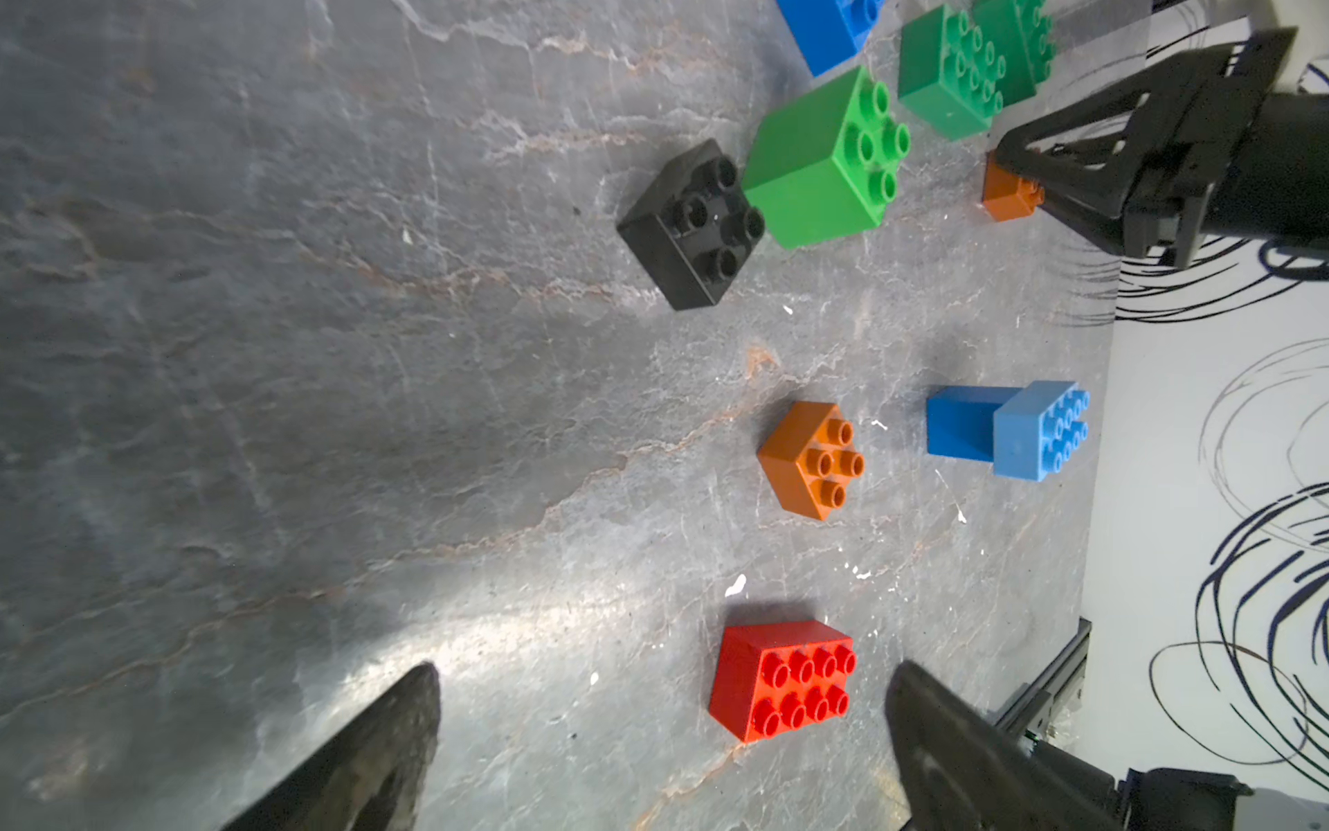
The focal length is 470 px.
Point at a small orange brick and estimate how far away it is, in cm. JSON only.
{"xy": [810, 460], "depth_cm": 17.0}
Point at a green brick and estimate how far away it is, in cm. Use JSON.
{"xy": [833, 145], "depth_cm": 13.6}
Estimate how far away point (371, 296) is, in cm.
10.1
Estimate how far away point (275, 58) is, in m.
0.089
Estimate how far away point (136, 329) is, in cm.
8.1
